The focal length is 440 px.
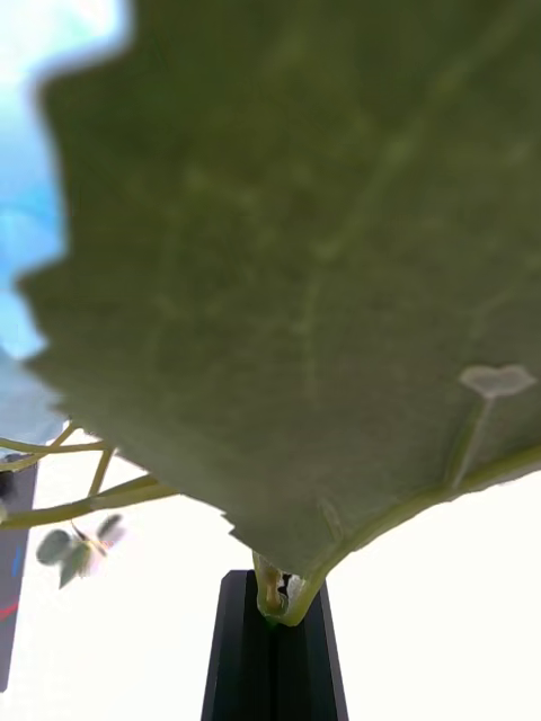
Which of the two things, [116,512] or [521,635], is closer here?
[521,635]

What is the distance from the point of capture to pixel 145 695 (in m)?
0.398

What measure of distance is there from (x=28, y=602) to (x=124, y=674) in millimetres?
201

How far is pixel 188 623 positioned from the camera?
0.428 m

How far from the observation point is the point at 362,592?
14.78 inches

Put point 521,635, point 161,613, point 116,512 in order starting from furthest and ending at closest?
point 116,512 > point 161,613 > point 521,635

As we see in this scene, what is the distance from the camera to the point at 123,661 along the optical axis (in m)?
0.431

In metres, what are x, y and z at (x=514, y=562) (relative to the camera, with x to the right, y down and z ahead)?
(0.193, 0.155, 0.339)

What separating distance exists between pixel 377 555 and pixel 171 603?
0.713ft

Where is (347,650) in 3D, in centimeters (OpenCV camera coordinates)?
(6.6, 23.0, 35.0)

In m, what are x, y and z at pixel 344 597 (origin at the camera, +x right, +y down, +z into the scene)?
(0.069, 0.203, 0.379)

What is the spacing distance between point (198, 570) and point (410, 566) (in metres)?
0.219

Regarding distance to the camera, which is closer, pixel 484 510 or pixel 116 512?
pixel 484 510

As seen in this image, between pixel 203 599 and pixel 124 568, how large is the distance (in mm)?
125

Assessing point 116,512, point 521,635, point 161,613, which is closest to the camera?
point 521,635

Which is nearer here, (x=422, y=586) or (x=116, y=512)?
(x=422, y=586)

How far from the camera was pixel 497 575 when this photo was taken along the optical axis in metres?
0.339

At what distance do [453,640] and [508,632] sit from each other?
0.038m

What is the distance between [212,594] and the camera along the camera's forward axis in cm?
43.9

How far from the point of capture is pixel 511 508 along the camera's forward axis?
14.43 inches

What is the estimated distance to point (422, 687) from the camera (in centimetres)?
31.2

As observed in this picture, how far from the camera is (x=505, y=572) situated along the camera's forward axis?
0.337 metres

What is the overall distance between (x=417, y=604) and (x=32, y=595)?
18.51 inches
